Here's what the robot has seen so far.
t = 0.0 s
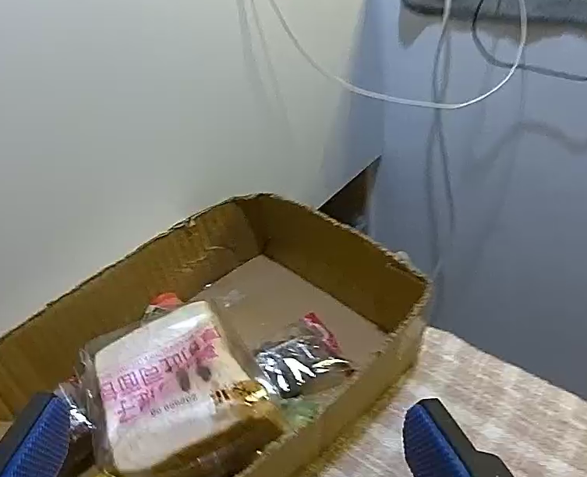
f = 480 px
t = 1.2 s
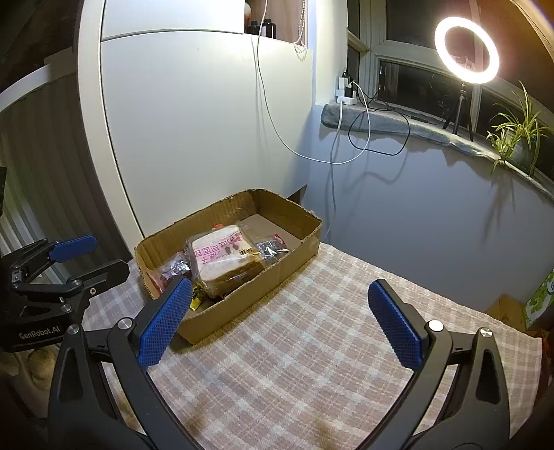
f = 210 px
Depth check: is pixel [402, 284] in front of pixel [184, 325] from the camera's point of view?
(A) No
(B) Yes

A

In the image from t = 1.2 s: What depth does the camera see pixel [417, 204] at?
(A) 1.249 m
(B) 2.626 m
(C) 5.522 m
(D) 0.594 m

D

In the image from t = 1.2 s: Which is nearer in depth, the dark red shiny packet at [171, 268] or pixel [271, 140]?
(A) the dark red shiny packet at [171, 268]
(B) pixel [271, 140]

A

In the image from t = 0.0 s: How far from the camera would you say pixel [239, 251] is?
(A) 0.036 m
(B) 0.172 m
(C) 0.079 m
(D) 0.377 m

D

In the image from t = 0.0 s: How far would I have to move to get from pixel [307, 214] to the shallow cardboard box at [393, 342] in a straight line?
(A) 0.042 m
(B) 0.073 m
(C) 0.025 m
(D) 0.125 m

D

